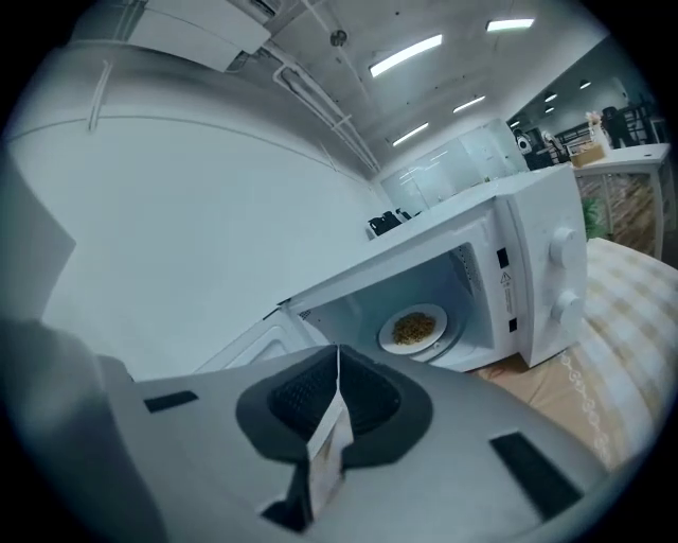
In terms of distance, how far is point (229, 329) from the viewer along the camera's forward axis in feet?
1.424

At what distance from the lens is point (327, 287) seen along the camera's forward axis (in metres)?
0.223

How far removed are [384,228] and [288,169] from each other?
4.676ft

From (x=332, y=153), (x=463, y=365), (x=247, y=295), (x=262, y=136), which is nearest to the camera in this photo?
(x=463, y=365)

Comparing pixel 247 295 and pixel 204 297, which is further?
pixel 247 295

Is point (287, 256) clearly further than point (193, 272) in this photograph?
Yes

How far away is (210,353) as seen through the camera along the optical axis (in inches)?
13.98

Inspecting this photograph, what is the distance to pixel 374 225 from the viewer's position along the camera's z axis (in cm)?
206.8

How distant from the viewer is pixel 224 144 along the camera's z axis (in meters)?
0.668

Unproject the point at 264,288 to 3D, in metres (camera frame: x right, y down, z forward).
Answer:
(-0.299, 0.079, 0.606)

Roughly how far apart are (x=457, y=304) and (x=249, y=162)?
3.910 ft

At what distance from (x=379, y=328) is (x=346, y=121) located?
280.9 cm

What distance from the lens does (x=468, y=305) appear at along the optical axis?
260mm

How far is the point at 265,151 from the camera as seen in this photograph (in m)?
0.978

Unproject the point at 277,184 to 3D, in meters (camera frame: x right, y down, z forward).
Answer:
(-0.407, -0.562, 0.945)

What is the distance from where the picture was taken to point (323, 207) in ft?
4.427

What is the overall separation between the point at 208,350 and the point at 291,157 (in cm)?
156.1

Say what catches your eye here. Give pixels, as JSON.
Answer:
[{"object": "open microwave", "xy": [535, 264]}]
